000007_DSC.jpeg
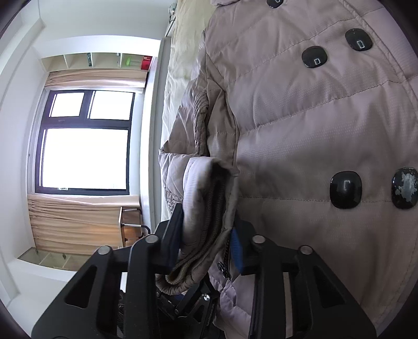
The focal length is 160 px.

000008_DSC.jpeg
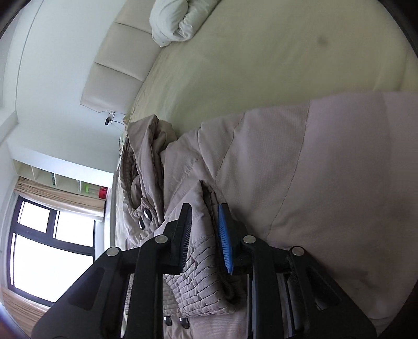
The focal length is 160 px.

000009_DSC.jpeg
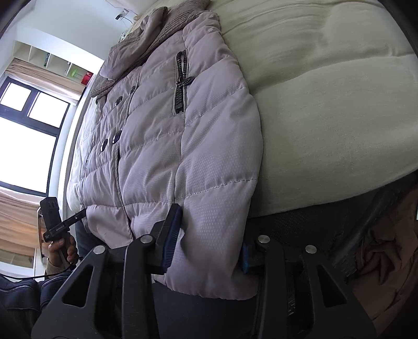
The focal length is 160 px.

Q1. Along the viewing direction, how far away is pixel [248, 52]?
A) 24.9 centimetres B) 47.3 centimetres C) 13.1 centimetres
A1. C)

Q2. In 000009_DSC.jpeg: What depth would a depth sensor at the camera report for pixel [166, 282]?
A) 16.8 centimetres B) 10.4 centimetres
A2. B)

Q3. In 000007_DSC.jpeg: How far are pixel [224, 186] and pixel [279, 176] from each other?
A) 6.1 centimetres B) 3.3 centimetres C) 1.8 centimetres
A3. A)

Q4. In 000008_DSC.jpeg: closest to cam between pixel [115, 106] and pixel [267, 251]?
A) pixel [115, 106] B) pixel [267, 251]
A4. B)

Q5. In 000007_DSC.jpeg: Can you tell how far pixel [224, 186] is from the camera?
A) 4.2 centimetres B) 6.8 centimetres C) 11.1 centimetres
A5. C)

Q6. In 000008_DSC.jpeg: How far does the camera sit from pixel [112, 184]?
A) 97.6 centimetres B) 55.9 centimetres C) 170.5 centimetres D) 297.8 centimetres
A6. C)

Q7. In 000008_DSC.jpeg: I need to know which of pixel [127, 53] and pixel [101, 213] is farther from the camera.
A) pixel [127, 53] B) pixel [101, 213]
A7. B)

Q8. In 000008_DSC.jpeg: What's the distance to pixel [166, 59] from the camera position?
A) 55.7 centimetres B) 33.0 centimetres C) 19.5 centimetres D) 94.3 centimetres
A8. A)

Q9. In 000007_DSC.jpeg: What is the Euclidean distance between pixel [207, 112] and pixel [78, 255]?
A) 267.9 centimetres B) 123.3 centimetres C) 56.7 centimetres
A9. A)

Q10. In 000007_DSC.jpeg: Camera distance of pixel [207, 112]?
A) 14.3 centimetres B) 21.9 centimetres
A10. B)

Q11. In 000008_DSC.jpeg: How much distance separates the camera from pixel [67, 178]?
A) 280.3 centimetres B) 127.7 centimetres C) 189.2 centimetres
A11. C)

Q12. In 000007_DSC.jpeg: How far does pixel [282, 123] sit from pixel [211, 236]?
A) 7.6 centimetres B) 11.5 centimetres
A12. B)

